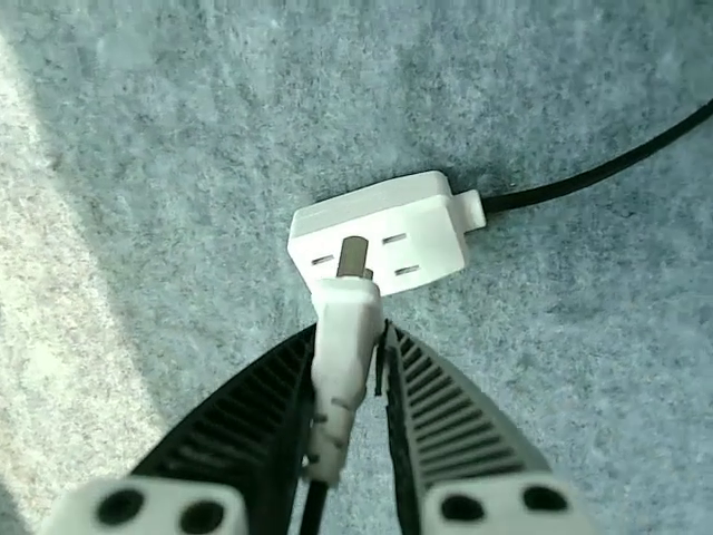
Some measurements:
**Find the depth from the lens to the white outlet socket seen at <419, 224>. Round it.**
Roughly 15 centimetres

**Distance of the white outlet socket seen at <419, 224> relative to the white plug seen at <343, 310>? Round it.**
Roughly 5 centimetres

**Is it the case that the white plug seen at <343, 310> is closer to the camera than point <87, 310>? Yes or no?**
Yes

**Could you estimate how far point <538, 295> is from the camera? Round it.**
Roughly 17 centimetres

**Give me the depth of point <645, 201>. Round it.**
Roughly 16 centimetres

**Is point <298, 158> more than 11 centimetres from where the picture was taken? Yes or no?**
Yes

